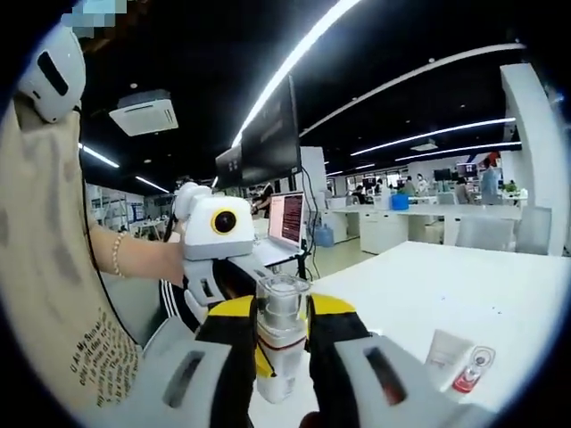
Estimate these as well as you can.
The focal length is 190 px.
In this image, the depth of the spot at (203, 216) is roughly 0.16 m.
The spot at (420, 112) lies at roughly 2.63 m from the camera.
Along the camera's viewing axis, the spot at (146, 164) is 4.08 m out.
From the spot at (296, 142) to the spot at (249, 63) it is 1.97 m.
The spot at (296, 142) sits 0.54 m from the camera.
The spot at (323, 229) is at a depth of 3.67 m.
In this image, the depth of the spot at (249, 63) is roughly 1.67 m.
